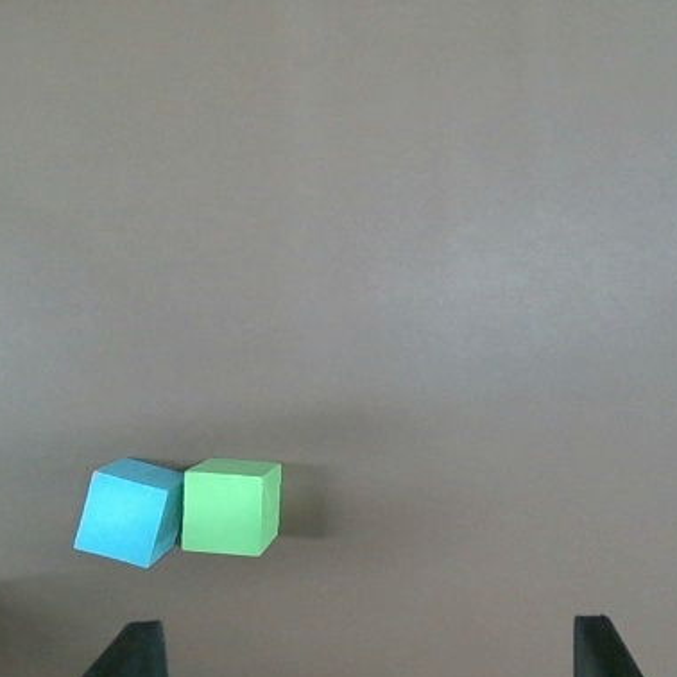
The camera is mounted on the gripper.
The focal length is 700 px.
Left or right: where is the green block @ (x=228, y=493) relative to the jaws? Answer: Left.
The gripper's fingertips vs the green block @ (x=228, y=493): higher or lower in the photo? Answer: Lower.
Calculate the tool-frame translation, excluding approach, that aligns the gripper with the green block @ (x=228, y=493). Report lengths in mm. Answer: 126 mm left; 68 mm down.
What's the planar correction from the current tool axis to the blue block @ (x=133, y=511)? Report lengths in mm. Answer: 198 mm left; 82 mm down.
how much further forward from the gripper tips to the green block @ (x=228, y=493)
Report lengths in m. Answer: 0.345 m.
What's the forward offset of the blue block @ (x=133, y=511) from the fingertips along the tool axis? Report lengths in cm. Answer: 34.6 cm.
